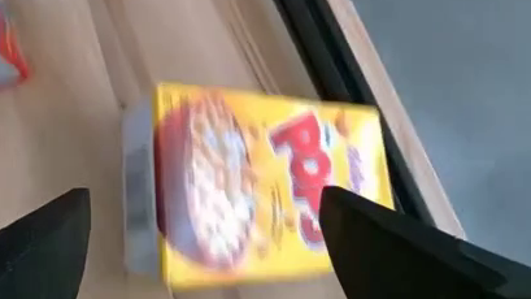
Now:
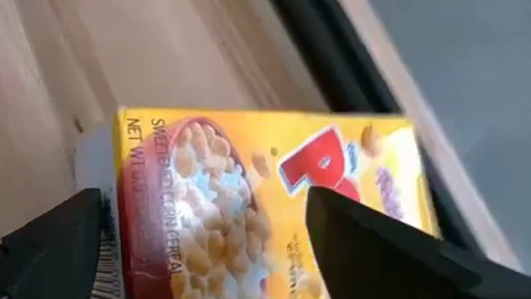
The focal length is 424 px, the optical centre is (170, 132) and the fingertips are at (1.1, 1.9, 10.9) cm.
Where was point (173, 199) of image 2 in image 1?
[191, 148]
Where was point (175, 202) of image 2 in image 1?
[193, 150]
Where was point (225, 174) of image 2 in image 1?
[228, 136]
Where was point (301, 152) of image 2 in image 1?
[286, 127]
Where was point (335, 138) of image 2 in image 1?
[313, 119]
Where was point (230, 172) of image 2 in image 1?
[232, 135]
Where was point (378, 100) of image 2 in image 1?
[357, 91]
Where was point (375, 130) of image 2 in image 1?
[347, 117]
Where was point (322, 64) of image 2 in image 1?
[314, 58]
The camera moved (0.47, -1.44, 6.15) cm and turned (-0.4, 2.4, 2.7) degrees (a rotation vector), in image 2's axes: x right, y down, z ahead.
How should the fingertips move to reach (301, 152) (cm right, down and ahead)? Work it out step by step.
Match in image 1: (286, 127)
Lens distortion: small
With the camera's turn undone = (286, 127) rotated by (0.4, -2.4, -2.7) degrees = (267, 119)
Shift in x = 267 - 301 = -34 px
Pixels from centre = 267 - 170 = 97 px
Depth = (focal length · move right - pixels from centre · move ahead) / shift = (424 · 0.47 - 97 · 6.15) / (-34) = (199.28 - 596.55) / (-34) = -397.27 / (-34) = 11.7 cm
Right of the camera = (x - centre x) · depth / focal length = (301 - 170) · 11.7 / 424 = 3.6 cm
Down from the camera = (y - centre y) · depth / focal length = (152 - 132) · 11.7 / 424 = 0.6 cm
From the fingertips = (right, down, depth) - fingertips = (3.6, 0.6, 11.7) - (1.1, 1.9, 10.9) = (2.5, -1.3, 0.8) cm
Between the fingers? maybe
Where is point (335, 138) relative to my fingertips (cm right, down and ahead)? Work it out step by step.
Match in image 1: (313, 119)
Lens distortion: small
With the camera's turn undone = (313, 119) rotated by (0.4, -2.4, -2.7) degrees = (293, 110)
Shift in x = 293 - 335 = -42 px
Pixels from centre = 293 - 170 = 123 px
Depth = (focal length · move right - pixels from centre · move ahead) / shift = (424 · 0.47 - 123 · 6.15) / (-42) = (199.28 - 756.45) / (-42) = -557.17 / (-42) = 13.3 cm
Right of the camera = (x - centre x) · depth / focal length = (335 - 170) · 13.3 / 424 = 5.2 cm
Down from the camera = (y - centre y) · depth / focal length = (138 - 132) · 13.3 / 424 = 0.2 cm
From the fingertips = (right, down, depth) - fingertips = (5.2, 0.2, 13.3) - (1.1, 1.9, 10.9) = (4.1, -1.7, 2.4) cm
Between the fingers? no
